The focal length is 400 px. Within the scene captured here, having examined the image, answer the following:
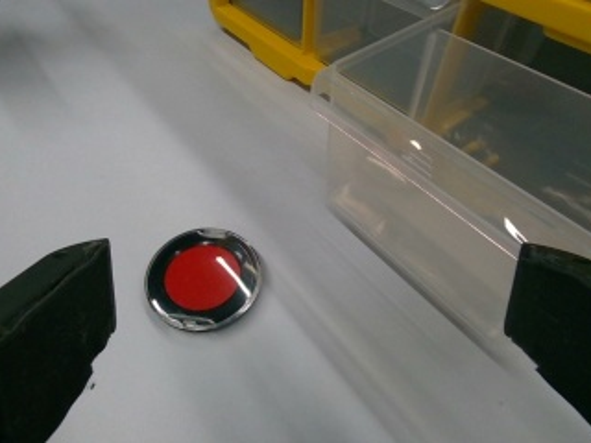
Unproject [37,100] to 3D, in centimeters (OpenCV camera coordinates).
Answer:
(-21.7, -10.2, 32.2)

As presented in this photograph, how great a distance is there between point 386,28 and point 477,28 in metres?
0.061

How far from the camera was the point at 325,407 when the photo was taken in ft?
0.587

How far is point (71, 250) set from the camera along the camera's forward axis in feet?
0.256

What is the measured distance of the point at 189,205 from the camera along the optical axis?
0.823 ft

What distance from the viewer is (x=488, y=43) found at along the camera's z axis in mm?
218

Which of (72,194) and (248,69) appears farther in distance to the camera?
(248,69)

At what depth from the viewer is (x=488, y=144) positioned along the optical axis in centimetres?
20.7

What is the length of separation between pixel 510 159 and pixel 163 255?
18.4cm

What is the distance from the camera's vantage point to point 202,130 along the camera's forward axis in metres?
0.299

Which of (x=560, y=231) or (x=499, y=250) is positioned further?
(x=499, y=250)

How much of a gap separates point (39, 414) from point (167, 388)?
0.430ft

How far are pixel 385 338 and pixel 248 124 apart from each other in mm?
185

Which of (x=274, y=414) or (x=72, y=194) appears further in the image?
(x=72, y=194)

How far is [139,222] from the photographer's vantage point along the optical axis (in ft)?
0.795

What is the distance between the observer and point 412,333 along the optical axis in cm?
20.2

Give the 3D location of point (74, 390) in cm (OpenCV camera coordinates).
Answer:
(-4.0, 3.1, 7.0)

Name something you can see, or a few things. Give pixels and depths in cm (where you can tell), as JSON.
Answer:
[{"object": "disc", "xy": [204, 281], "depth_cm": 21.0}, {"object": "drawer wall", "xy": [433, 211]}]
